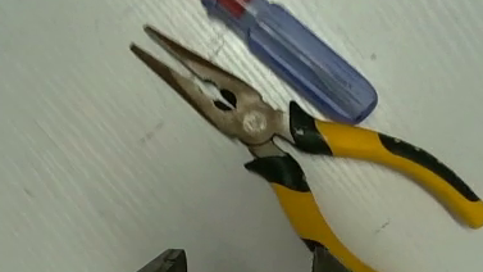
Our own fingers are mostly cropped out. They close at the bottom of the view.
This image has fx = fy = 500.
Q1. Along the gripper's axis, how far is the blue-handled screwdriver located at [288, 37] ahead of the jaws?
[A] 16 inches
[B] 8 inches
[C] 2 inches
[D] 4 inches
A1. D

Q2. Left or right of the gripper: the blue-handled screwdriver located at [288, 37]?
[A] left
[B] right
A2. B

